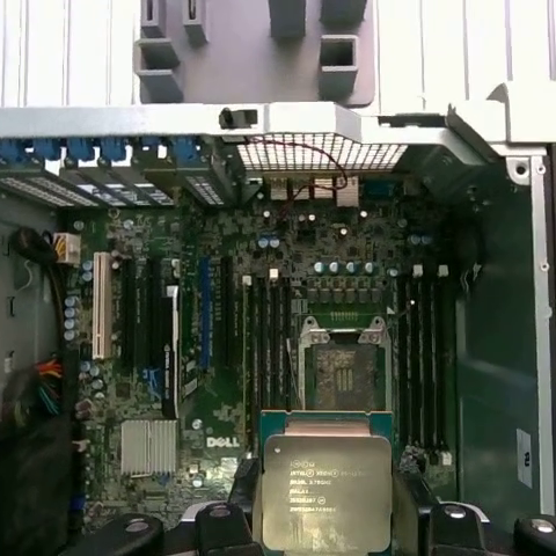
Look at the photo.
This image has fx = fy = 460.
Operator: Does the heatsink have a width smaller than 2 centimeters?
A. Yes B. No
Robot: B
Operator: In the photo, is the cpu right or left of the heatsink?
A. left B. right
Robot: B
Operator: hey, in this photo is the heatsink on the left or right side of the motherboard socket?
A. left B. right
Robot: A
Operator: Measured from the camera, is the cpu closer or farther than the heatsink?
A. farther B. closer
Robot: B
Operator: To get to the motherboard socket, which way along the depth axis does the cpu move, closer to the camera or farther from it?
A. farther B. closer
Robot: A
